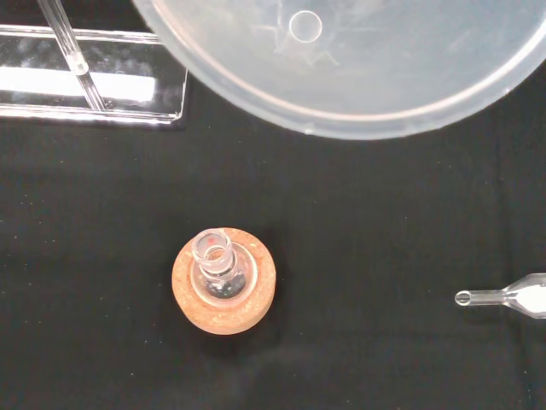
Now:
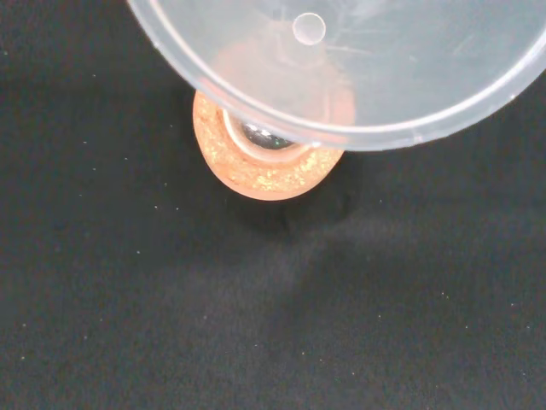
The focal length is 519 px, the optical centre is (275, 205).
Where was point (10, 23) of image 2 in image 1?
[59, 220]
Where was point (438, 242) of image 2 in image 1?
[341, 363]
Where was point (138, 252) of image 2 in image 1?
[131, 373]
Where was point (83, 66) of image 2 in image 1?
[104, 246]
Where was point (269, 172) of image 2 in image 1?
[220, 314]
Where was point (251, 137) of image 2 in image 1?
[209, 291]
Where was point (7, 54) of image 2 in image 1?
[55, 240]
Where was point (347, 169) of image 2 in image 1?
[278, 312]
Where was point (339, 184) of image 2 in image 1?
[272, 322]
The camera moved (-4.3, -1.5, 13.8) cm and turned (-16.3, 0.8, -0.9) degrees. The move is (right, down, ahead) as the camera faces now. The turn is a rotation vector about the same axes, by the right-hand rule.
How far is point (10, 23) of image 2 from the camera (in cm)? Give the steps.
Same point in image 1: (59, 220)
Lens distortion: small
With the camera's turn undone = (59, 220) rotated by (16.3, -0.8, 0.9) degrees = (44, 65)
Shift in y = 65 - 23 = 42 px
Pixels from centre = 65 - 205 = -140 px
Depth = (focal length × move down - pixels from centre × move ahead) / shift = (519 × (-1.5) - (-140) × 13.8) / 42 = (-778.5 - (-1932)) / 42 = 1153.5 / 42 = 27.5 cm
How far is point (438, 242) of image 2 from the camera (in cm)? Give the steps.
Same point in image 1: (341, 363)
Lens distortion: small
With the camera's turn undone = (341, 363) rotated by (16.3, -0.8, 0.9) degrees = (330, 212)
Shift in x = 330 - 438 = -108 px
Pixels from centre = 330 - 275 = 55 px
Depth = (focal length × move right - pixels from centre × move ahead) / shift = (519 × (-4.3) - 55 × 13.8) / (-108) = (-2231.7 - 759) / (-108) = -2990.7 / (-108) = 27.7 cm
